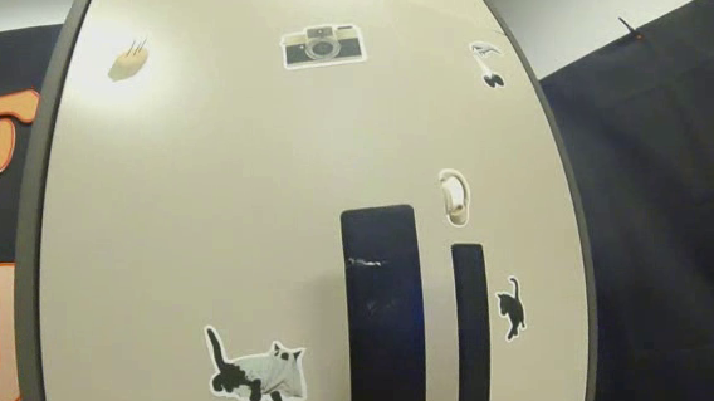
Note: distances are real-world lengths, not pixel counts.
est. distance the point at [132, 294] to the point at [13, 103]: 71.1 centimeters
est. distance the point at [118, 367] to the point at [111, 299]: 4.6 centimeters
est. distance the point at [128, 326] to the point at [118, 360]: 2.4 centimeters
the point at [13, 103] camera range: 56.4 centimeters
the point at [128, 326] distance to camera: 18.9 centimeters
